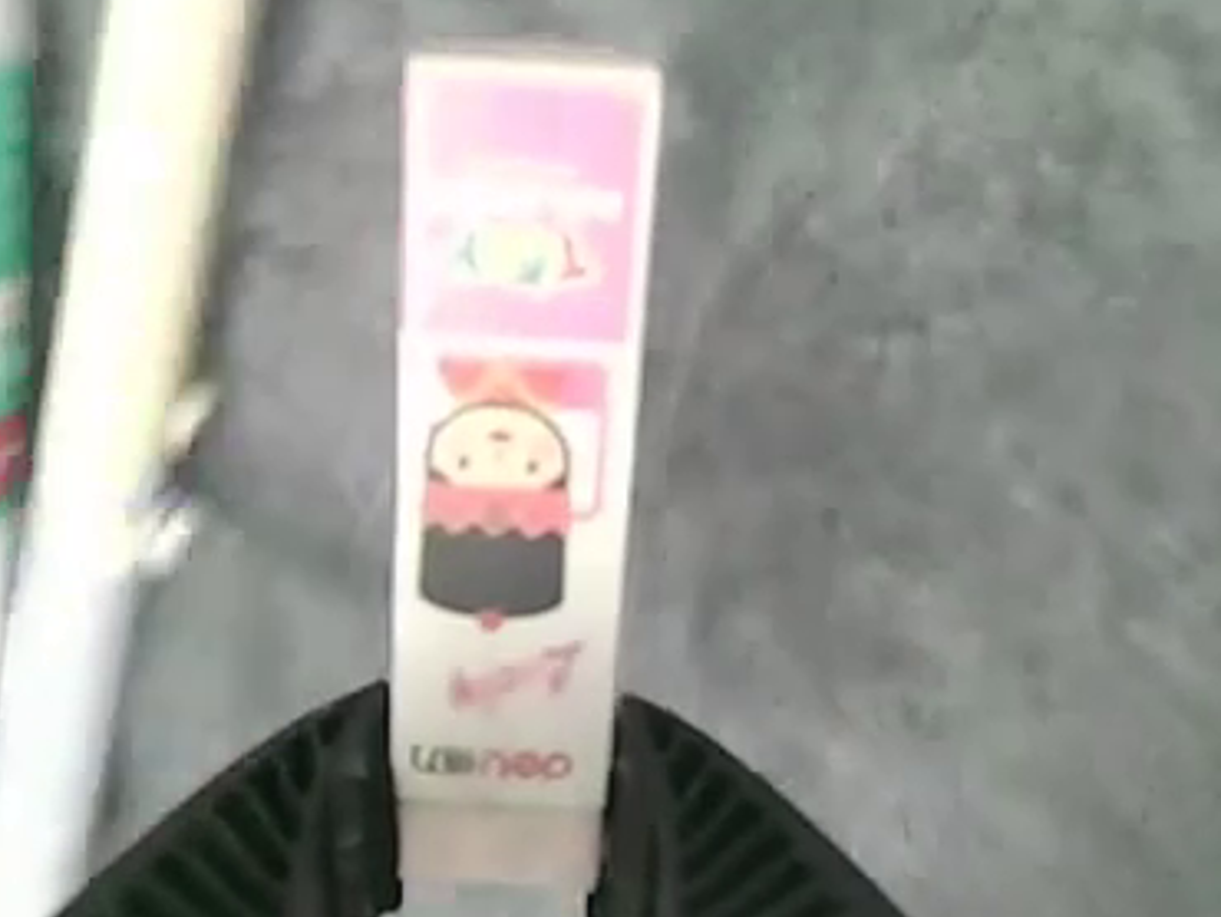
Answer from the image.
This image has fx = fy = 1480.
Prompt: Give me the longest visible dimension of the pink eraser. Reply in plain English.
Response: 2.7 inches end to end.

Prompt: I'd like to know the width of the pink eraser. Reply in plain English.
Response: Close to 0.7 inches.

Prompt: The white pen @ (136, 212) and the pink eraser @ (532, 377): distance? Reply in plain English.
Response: About 2.4 inches.

